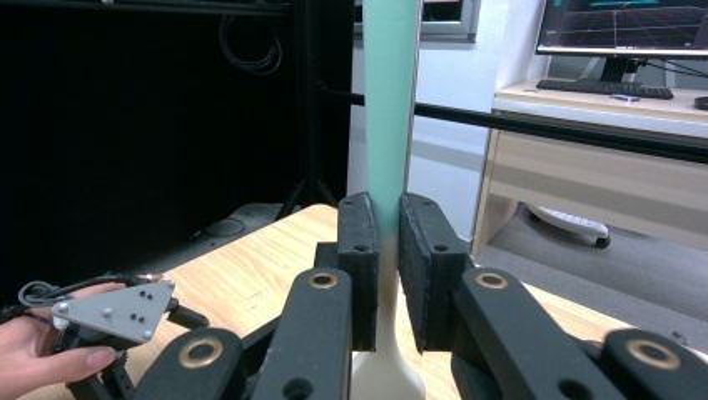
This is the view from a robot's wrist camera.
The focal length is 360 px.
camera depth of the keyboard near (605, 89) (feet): 5
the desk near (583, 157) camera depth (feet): 4
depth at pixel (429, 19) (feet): 5
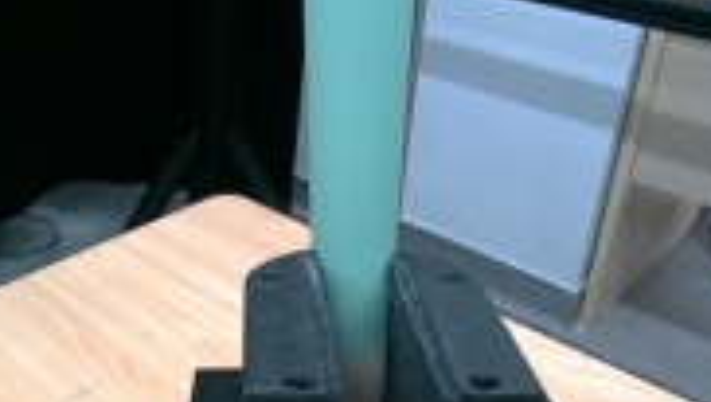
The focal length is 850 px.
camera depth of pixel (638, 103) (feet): 5
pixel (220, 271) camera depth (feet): 2
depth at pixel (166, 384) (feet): 2
